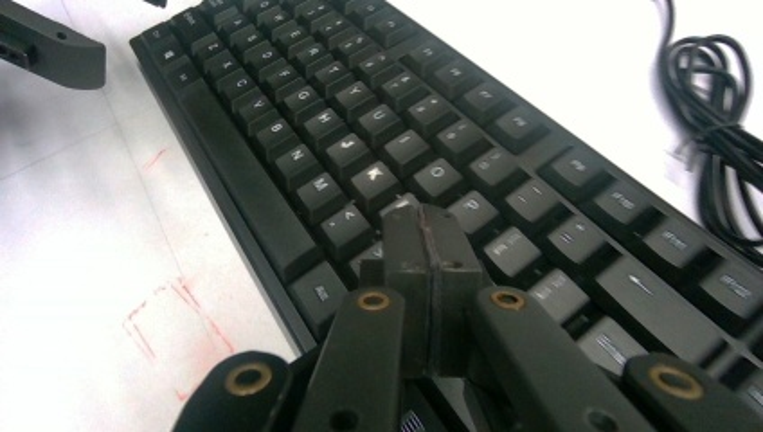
[INFO] the space bar width (real) (centimeters): 1.6
[INFO] d(the shift key at x=637, y=297, the keyboard at x=342, y=123) (centimeters): 12.2
[INFO] lens-to-keyboard distance (centimeters): 16.4
[INFO] deeper object, the shift key at x=637, y=297 vs the space bar: space bar
